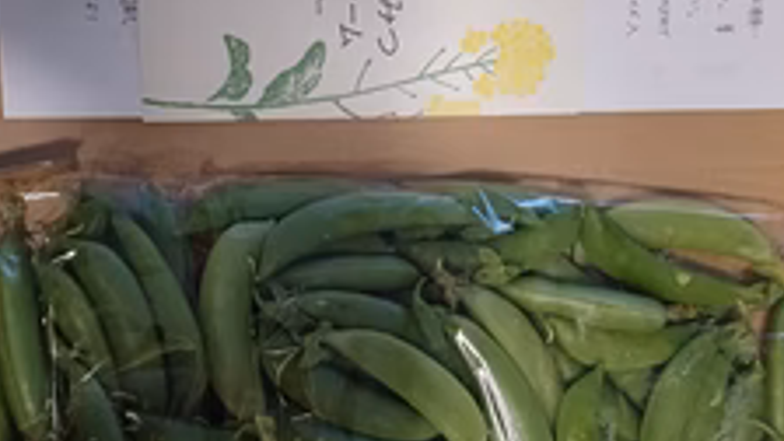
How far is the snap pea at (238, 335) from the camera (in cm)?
35.5
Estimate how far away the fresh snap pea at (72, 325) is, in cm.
33.4
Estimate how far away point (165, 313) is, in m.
0.312
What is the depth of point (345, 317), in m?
0.316
